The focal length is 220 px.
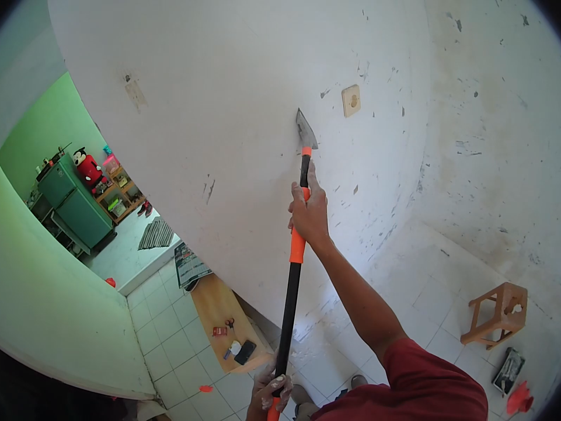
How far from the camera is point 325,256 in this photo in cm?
37.8

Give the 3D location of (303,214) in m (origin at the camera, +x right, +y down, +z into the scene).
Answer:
(0.041, 0.008, 0.385)

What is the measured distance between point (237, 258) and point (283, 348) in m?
0.255

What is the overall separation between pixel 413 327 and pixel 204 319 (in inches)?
57.76

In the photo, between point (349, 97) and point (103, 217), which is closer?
point (349, 97)

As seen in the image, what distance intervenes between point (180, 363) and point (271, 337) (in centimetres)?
86.1

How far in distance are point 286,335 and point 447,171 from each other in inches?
61.34

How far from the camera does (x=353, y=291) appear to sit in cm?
36.5

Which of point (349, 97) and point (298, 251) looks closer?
point (298, 251)

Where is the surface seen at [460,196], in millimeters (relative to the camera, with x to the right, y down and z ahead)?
(1350, -106, 1195)

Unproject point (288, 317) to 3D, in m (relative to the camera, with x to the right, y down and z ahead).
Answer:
(0.016, 0.203, 0.376)

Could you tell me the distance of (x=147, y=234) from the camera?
88.70 inches

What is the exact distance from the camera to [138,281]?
196.2cm

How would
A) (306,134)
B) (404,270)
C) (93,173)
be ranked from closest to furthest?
(306,134) < (404,270) < (93,173)

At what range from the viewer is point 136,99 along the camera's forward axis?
0.757ft

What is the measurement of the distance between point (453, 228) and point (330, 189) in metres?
1.503

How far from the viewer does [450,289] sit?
1.237 m

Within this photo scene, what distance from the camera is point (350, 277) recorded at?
368 mm

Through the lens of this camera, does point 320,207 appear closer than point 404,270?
Yes

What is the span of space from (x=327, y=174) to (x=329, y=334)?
1.201 meters

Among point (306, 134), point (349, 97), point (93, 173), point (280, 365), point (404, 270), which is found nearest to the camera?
point (280, 365)

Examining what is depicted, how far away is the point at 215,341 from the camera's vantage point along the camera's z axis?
1101 millimetres

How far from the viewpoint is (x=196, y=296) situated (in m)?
1.363
